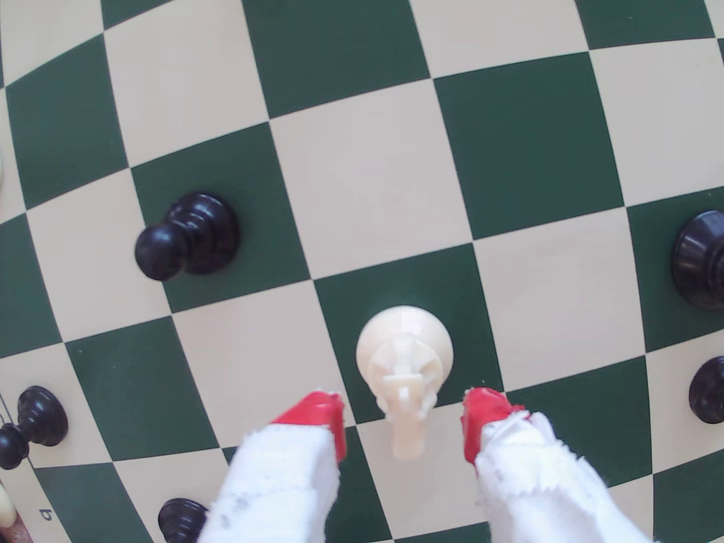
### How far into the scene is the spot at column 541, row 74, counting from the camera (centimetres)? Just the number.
12.6

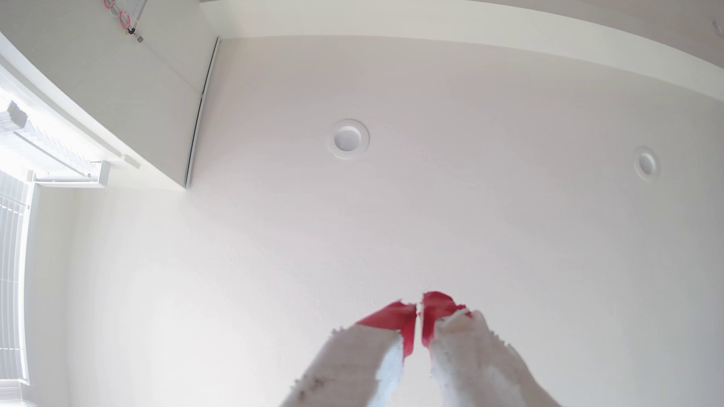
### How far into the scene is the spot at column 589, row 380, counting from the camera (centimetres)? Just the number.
57.4

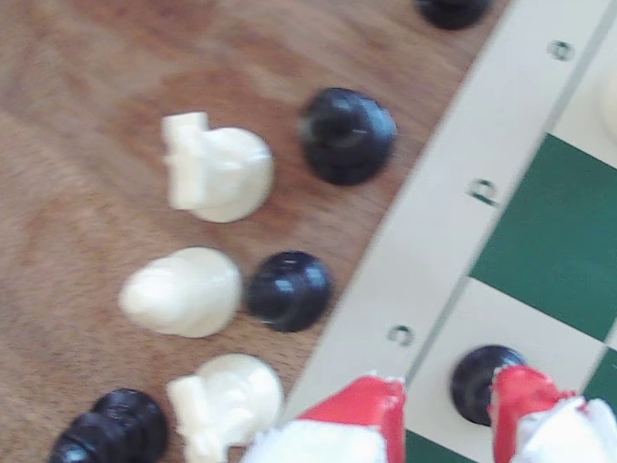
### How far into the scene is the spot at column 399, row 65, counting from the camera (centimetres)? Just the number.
19.8

